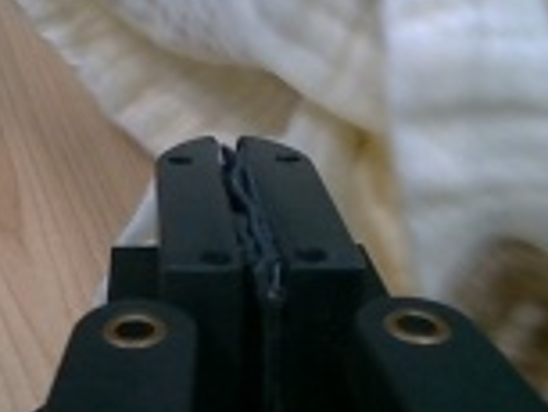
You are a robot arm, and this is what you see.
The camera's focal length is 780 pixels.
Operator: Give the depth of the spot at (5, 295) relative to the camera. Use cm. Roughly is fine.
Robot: 19 cm or so.
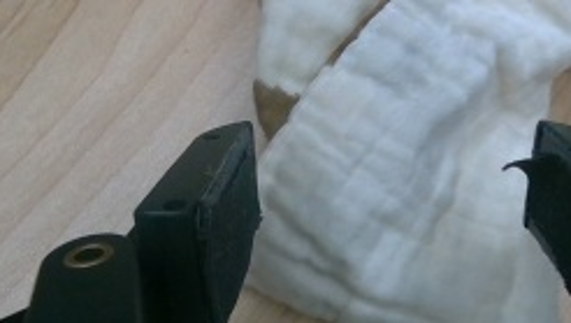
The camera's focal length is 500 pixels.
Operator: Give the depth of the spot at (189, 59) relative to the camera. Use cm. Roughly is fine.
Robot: 15 cm or so.
